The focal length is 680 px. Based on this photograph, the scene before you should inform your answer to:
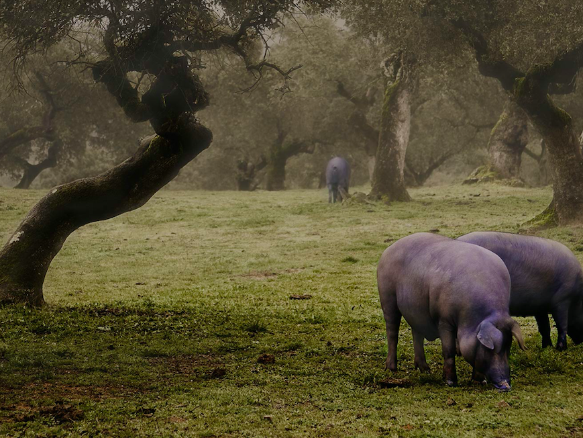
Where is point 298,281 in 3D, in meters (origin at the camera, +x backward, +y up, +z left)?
(-16.72, -1.54, -0.18)

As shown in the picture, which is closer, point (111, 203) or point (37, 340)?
point (37, 340)

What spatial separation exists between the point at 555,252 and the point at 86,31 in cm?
995

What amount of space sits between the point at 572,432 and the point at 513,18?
1834 centimetres

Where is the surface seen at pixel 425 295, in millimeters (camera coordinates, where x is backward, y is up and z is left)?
(-8347, -946, -1643)

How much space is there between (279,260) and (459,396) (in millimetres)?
12360

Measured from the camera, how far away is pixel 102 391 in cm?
814

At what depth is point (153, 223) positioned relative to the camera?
1066 inches

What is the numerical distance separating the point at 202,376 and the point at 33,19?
8.22 m

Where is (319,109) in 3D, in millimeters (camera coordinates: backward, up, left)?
(-43716, 7040, -1811)

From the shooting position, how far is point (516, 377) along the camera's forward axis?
27.4 feet

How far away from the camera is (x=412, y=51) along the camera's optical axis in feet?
82.6

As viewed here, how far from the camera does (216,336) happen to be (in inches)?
450

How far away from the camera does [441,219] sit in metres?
25.8

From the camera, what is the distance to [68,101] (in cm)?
4071

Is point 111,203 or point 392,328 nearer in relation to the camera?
point 392,328

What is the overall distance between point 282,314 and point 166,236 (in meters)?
12.1

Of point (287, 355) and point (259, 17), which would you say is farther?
point (259, 17)

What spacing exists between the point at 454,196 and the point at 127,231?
52.3 feet

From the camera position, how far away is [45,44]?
13731 mm

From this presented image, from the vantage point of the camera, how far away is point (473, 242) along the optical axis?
31.0ft

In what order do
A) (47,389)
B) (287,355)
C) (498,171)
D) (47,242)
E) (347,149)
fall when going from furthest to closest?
1. (347,149)
2. (498,171)
3. (47,242)
4. (287,355)
5. (47,389)

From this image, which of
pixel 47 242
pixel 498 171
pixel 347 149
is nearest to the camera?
pixel 47 242
